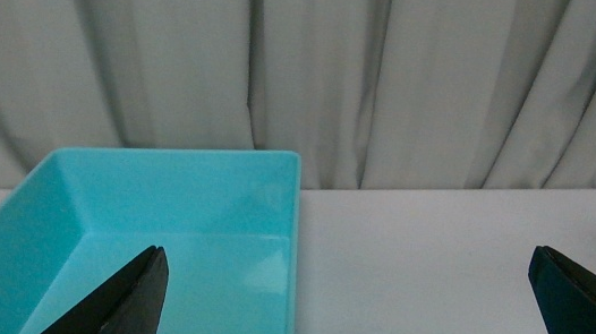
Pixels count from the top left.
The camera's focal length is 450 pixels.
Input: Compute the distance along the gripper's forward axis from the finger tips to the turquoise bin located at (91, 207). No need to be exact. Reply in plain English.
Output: Looking down the gripper's axis, the fingertips are behind the turquoise bin located at (91, 207) by 0.30 metres.
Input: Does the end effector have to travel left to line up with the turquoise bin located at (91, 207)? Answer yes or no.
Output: yes
